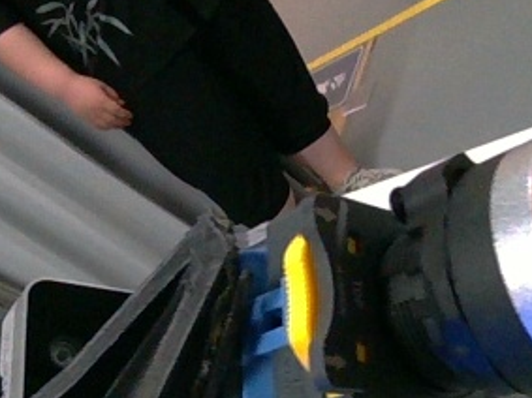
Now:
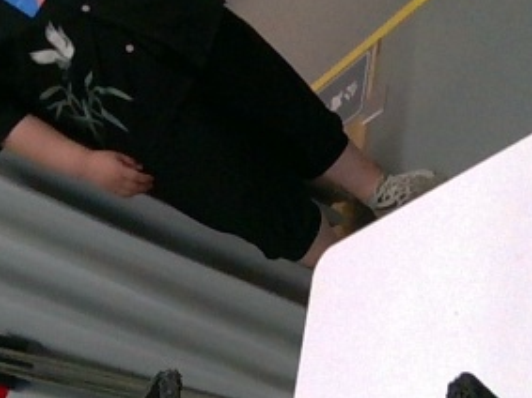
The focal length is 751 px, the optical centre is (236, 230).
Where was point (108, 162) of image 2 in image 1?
[91, 90]
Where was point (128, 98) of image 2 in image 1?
[127, 32]
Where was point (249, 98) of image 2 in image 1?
[245, 59]
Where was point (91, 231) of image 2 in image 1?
[59, 159]
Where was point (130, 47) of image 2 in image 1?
out of view
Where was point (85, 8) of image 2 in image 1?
out of view
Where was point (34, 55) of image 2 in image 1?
out of view
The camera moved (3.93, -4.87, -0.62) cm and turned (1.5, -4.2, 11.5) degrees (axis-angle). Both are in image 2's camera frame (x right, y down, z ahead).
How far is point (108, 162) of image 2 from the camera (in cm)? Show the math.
Match in image 1: (91, 90)
Lens distortion: small
With the camera's turn undone = (91, 90) rotated by (-1.5, 4.2, -11.5) degrees = (125, 137)
Disparity in y = 137 - 162 = -25 px
Pixels from centre = 137 - 230 = -93 px
Depth = (focal length * move down - pixels from centre * move ahead) / disparity = (751 * (-4.87) - (-93) * (-0.62)) / (-25) = (-3657.37 - 57.66) / (-25) = -3715.03 / (-25) = 148.6 cm
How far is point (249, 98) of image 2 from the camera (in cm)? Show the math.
Match in image 1: (245, 59)
Lens distortion: small
With the camera's turn undone = (245, 59) rotated by (-1.5, 4.2, -11.5) degrees = (267, 75)
Disparity in y = 75 - 98 = -23 px
Pixels from centre = 75 - 230 = -155 px
Depth = (focal length * move down - pixels from centre * move ahead) / disparity = (751 * (-4.87) - (-155) * (-0.62)) / (-23) = (-3657.37 - 96.1) / (-23) = -3753.47 / (-23) = 163.2 cm
